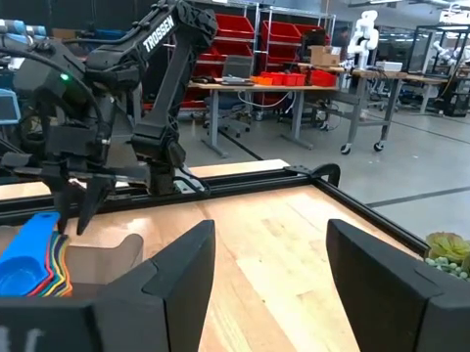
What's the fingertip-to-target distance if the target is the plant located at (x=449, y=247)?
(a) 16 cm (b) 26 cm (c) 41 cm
(c) 41 cm
